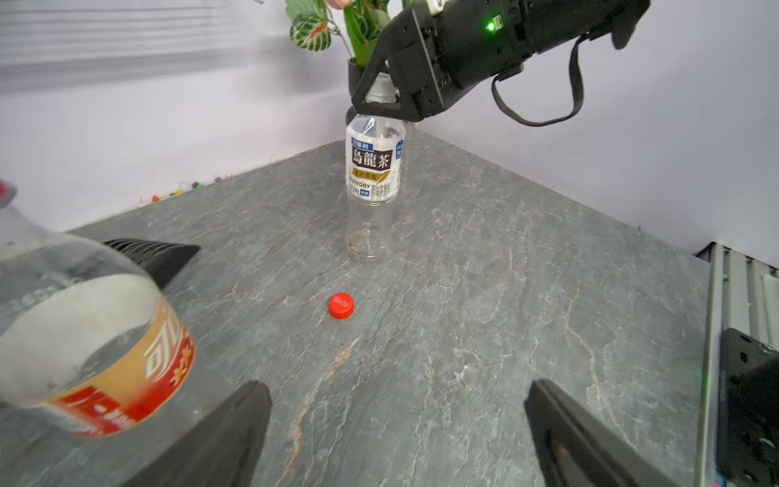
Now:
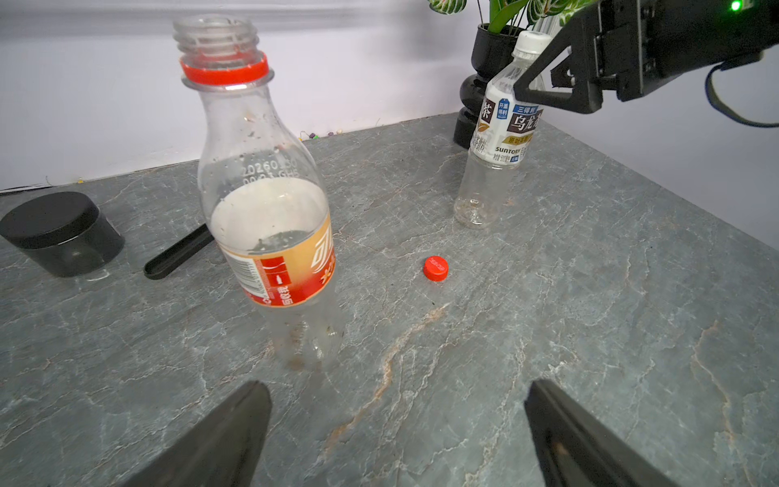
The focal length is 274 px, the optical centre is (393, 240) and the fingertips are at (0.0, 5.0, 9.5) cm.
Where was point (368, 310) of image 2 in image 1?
[272, 372]
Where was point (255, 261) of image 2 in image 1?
[53, 403]
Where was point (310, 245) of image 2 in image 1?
[134, 358]
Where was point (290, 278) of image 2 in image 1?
[117, 400]
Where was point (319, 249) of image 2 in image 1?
[153, 355]
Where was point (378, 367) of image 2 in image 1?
[287, 435]
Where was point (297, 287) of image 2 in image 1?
[133, 405]
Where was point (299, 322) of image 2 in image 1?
[169, 427]
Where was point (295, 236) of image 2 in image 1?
[103, 358]
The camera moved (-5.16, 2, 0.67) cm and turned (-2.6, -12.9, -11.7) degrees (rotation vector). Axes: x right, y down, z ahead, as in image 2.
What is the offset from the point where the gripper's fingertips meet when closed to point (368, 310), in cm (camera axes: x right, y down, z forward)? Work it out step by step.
In image 1: (272, 372)
Lens distortion: small
Without the rotation = (272, 372) rotated by (2.6, 12.9, 11.7) degrees = (321, 329)
Parallax in x = 321 - 368 = -47 px
Pixels from centre = 321 - 393 = -72 px
Depth = (focal length * move right - pixels from centre * move ahead) / parallax = (274 * (-5.16) - (-72) * 0.67) / (-47) = (-1413.84 - (-48.24)) / (-47) = -1365.6 / (-47) = 29.1 cm
Right of the camera: about -2.6 cm
Down from the camera: about 6.9 cm
From the fingertips = (right, down, depth) - fingertips = (-2.6, 6.9, 29.1) - (0.0, 5.0, 9.5) = (-2.6, 1.9, 19.6) cm
Would closing now pinch that exact spot? no
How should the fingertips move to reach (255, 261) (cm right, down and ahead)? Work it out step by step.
In image 1: (53, 403)
Lens distortion: small
Without the rotation = (53, 403) rotated by (2.6, 12.9, 11.7) degrees = (164, 305)
Parallax in x = 164 - 255 = -91 px
Pixels from centre = 164 - 393 = -229 px
Depth = (focal length * move right - pixels from centre * move ahead) / parallax = (274 * (-5.16) - (-229) * 0.67) / (-91) = (-1413.84 - (-153.43)) / (-91) = -1260.41 / (-91) = 13.9 cm
Right of the camera = (x - centre x) * depth / focal length = (255 - 393) * 13.9 / 274 = -7.0 cm
Down from the camera = (y - centre y) * depth / focal length = (261 - 240) * 13.9 / 274 = 1.1 cm
From the fingertips = (right, down, depth) - fingertips = (-7.0, 1.1, 13.9) - (0.0, 5.0, 9.5) = (-7.0, -3.9, 4.4) cm
Would closing now pinch that exact spot? no
